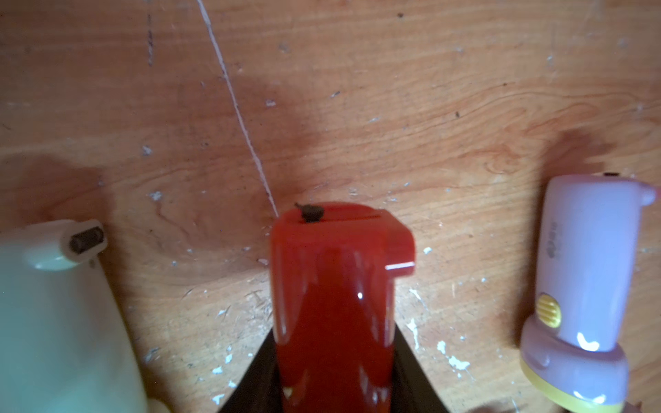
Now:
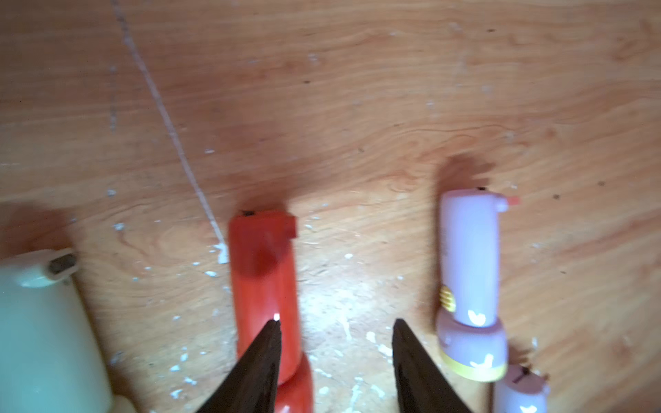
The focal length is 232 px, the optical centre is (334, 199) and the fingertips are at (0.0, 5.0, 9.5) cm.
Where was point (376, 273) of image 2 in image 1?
[456, 273]
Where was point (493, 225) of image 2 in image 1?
[632, 222]
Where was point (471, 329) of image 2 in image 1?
[578, 351]
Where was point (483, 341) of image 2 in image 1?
[595, 370]
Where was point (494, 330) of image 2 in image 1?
[612, 358]
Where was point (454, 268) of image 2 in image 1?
[564, 275]
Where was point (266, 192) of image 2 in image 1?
[337, 163]
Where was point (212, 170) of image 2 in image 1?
[273, 130]
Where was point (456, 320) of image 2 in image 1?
[558, 338]
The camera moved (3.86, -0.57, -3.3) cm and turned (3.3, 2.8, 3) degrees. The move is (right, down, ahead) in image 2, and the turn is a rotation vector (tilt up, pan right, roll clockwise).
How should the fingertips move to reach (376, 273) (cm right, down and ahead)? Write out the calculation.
Same point in image 1: (456, 273)
Lens distortion: small
With the camera's turn undone = (456, 273) rotated by (-3.3, -2.8, -3) degrees = (448, 280)
Parallax in x = 448 - 376 = 72 px
Pixels from centre = 448 - 334 = 114 px
Depth = (focal length * move right - pixels from centre * move ahead) / parallax = (232 * 3.86 - 114 * (-3.3)) / 72 = (895.52 - (-376.2)) / 72 = 1271.72 / 72 = 17.7 cm
Right of the camera ~ 3.2 cm
Down from the camera ~ 5.3 cm
Offset = (right, down, depth) - fingertips = (3.2, 5.3, 17.7) - (0.0, 5.0, 9.5) = (3.2, 0.3, 8.2) cm
Would the fingertips close on that exact spot? no
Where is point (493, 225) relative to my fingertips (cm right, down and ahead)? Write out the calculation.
Same point in image 1: (632, 222)
Lens distortion: small
With the camera's turn undone = (632, 222) rotated by (-3.3, -2.8, -3) degrees = (606, 219)
Parallax in x = 606 - 493 = 113 px
Pixels from centre = 606 - 334 = 272 px
Depth = (focal length * move right - pixels from centre * move ahead) / parallax = (232 * 3.86 - 272 * (-3.3)) / 113 = (895.52 - (-897.6)) / 113 = 1793.12 / 113 = 15.9 cm
Right of the camera ~ 11.0 cm
Down from the camera ~ 1.6 cm
Offset = (right, down, depth) - fingertips = (11.0, 1.6, 15.9) - (0.0, 5.0, 9.5) = (11.0, -3.4, 6.4) cm
Would the fingertips close on that exact spot? no
